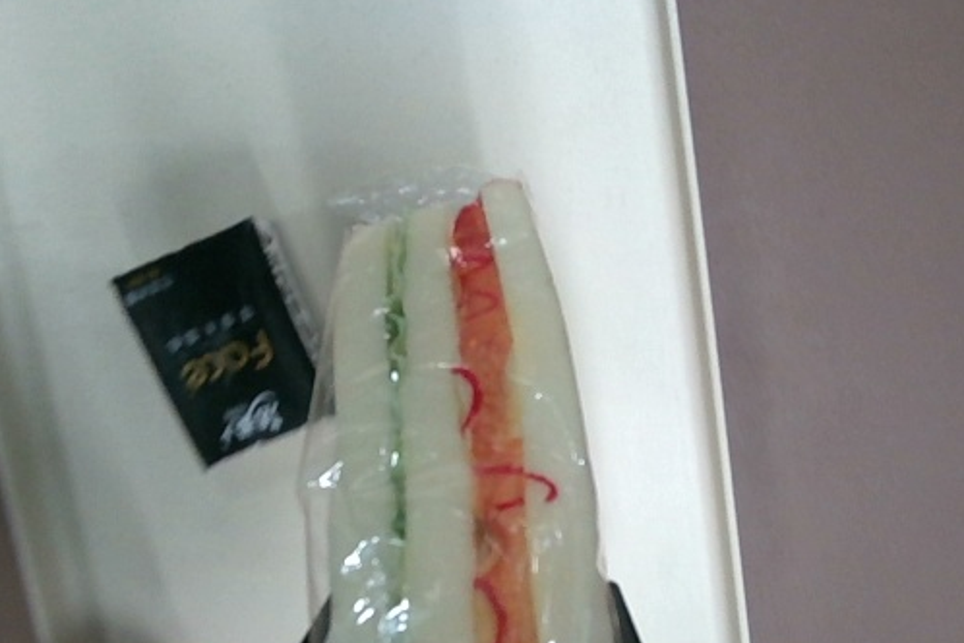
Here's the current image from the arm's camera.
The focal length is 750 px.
Q: For a two-finger grasp, how wide is the small black packet? Round it. Tell me briefly.
A: The small black packet: about 0.05 m.
Q: What depth does the camera see the tray at? Round it. Tell me briefly.
A: It's about 0.27 m away.
Q: Let me know the depth of the sandwich. Round it. Tell me briefly.
A: I'd say 0.13 m.
Q: What distance is there between the tray located at (196, 105) and the sandwich located at (455, 510)? Round it. Tell me briefly.
A: Straight line: 0.21 m.
